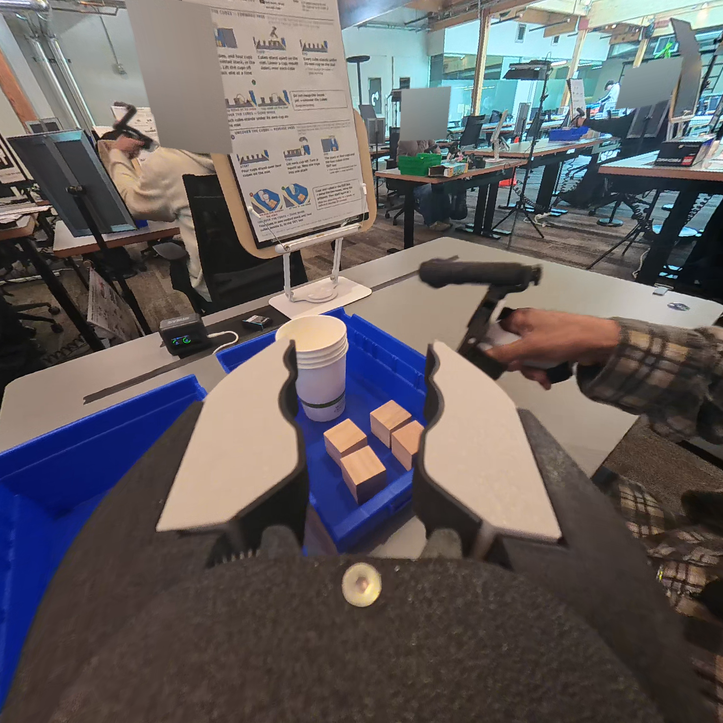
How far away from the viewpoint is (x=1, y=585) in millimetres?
263

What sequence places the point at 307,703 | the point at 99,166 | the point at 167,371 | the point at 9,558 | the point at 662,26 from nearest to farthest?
the point at 307,703
the point at 9,558
the point at 167,371
the point at 99,166
the point at 662,26

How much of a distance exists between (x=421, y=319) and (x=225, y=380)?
2.035 ft

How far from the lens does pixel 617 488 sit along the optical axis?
495mm

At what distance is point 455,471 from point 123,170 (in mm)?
1622

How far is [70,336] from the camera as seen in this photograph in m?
2.270

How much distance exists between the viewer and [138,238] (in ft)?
4.666

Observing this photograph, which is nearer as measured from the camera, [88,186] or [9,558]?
[9,558]

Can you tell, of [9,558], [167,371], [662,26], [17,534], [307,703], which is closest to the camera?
[307,703]

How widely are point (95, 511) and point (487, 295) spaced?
349 mm

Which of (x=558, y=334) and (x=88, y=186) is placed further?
(x=88, y=186)

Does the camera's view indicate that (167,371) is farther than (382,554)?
Yes

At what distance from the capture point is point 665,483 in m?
1.135

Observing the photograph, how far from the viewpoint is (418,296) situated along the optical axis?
781 millimetres

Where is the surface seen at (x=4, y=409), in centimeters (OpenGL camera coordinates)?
(-58.9, -7.9, -53.1)

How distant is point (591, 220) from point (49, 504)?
4.801 m

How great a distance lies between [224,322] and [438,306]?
491mm

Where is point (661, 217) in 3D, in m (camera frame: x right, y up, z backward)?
(3.447, 1.657, -3.618)

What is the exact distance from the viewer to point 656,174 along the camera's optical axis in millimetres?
1423

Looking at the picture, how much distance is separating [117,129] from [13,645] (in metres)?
1.687

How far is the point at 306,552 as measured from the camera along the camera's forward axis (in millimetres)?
323

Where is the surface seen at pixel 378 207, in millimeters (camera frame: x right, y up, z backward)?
(274, 2357, -4873)

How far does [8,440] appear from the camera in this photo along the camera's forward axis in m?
0.475
